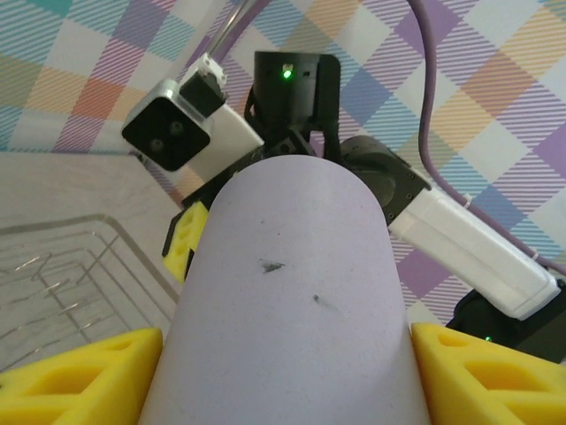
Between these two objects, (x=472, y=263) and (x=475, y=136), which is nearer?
(x=472, y=263)

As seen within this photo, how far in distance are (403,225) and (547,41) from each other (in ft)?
1.86

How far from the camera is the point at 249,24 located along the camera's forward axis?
805 mm

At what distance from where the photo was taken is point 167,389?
69 millimetres

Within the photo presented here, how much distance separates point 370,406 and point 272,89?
0.24 m

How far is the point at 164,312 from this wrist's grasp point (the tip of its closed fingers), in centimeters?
54.8

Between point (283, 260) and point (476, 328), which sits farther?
point (476, 328)

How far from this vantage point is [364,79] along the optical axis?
727 millimetres

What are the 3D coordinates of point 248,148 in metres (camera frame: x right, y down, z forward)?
(-0.020, -0.043, 0.230)

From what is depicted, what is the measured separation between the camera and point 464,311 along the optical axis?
407mm

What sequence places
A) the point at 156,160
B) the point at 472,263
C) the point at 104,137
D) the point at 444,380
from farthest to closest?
the point at 104,137
the point at 472,263
the point at 156,160
the point at 444,380

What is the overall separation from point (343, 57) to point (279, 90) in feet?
1.78

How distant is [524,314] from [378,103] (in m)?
0.51

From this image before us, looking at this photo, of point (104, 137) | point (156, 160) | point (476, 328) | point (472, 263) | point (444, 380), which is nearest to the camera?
point (444, 380)

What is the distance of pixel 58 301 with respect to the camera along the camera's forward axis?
18.71 inches

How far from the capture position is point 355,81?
2.408 ft

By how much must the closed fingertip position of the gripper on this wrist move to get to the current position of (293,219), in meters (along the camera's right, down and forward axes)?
(0.003, -0.034, 0.004)

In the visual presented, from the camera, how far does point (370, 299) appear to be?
0.271ft

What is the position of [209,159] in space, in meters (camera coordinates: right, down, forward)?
(-0.046, -0.036, 0.234)

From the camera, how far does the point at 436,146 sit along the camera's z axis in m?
0.70

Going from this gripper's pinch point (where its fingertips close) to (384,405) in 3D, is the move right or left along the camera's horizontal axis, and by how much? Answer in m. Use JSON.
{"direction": "right", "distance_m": 0.019}

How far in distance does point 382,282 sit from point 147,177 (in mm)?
842

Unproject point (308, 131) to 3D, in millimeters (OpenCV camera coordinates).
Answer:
(24, -66, 280)

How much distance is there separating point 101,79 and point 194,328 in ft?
2.40

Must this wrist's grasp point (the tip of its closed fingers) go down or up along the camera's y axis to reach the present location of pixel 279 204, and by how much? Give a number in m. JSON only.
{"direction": "up", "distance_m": 0.038}

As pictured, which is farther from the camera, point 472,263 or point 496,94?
point 496,94

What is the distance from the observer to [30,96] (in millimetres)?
588
